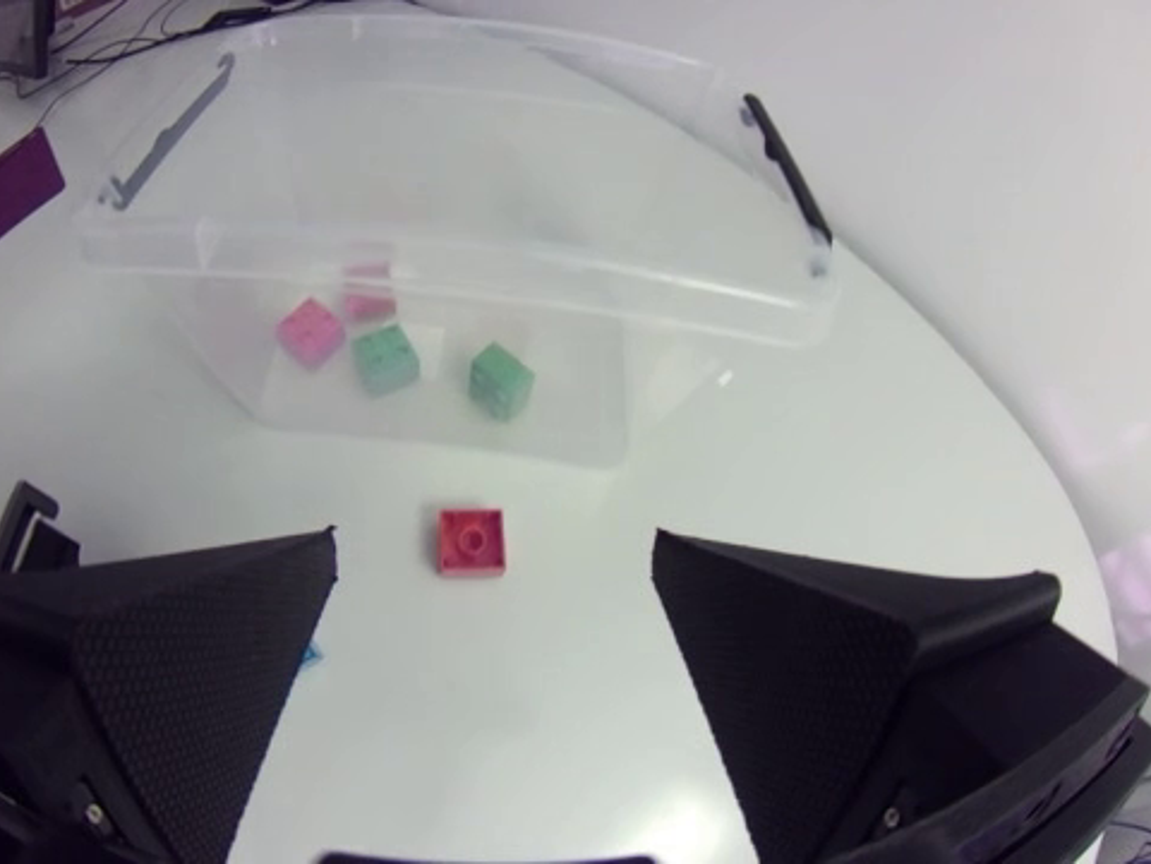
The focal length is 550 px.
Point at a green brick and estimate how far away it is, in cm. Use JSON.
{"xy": [502, 380], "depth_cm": 23.2}
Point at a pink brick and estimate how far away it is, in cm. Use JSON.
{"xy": [310, 334], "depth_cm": 21.4}
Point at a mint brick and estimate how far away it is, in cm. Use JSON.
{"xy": [387, 361], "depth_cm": 22.8}
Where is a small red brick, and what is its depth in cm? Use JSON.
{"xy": [468, 541], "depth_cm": 26.9}
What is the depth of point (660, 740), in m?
0.236
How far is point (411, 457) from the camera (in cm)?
30.6
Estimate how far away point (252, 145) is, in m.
0.267
